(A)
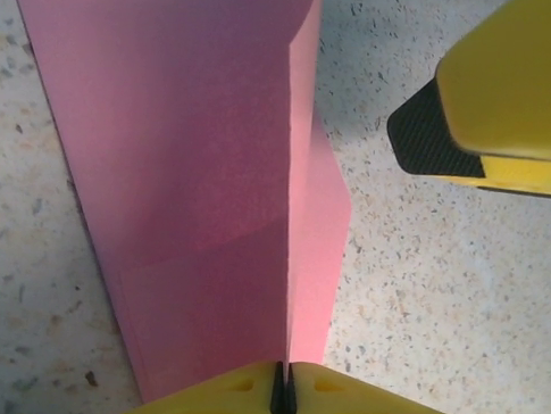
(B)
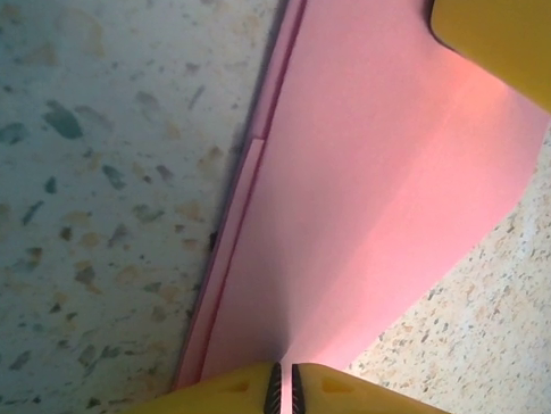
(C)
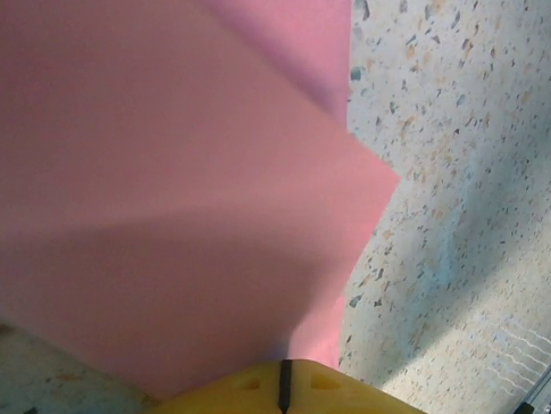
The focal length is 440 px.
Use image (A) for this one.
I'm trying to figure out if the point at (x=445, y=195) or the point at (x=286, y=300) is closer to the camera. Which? the point at (x=286, y=300)
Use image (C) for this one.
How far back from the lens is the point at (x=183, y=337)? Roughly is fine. 7 cm
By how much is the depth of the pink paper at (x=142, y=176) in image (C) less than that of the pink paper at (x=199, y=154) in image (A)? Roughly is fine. 7 cm
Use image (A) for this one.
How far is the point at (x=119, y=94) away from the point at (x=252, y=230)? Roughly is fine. 5 cm
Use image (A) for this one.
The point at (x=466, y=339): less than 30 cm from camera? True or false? true
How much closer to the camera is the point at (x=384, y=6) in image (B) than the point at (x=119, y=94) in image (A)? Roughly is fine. 4 cm
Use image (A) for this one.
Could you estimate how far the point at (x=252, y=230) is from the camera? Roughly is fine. 13 cm
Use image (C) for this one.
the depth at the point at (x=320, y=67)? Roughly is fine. 7 cm
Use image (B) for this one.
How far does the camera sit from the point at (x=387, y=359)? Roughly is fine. 12 cm
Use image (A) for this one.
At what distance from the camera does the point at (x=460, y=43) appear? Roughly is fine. 7 cm
